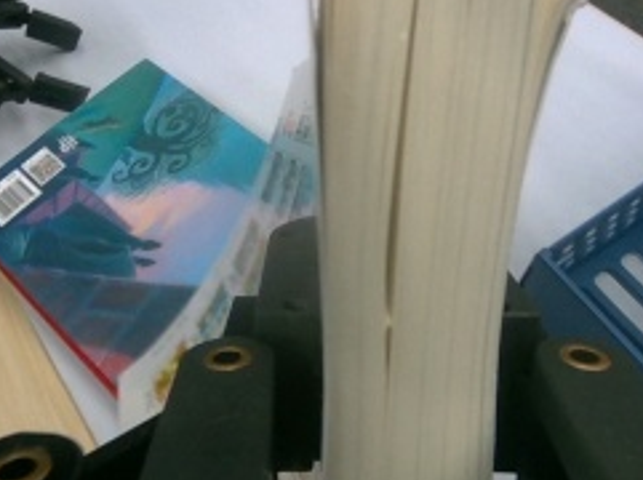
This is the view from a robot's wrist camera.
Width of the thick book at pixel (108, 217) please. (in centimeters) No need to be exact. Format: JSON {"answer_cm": 17}
